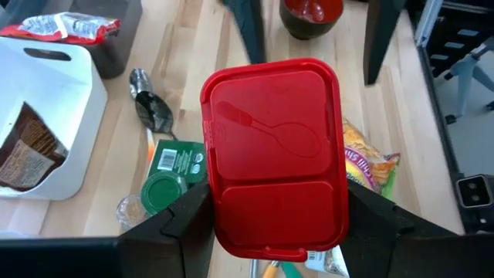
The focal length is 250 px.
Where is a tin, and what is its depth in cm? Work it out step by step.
Location: (275, 147)
Endpoints: (266, 63), (286, 260)
Apparent size = √((286 - 266)² + (260 - 63)²) = 198 px
Actual size ≈ 6.6 cm
Distance = focal length · actual size / apparent size = 250 · 6.6 / 198 = 8.3 cm
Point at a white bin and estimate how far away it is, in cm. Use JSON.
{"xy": [69, 100], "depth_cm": 37.7}
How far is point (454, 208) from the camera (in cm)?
38.6
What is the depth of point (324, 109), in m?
0.081
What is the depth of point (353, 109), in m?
0.438
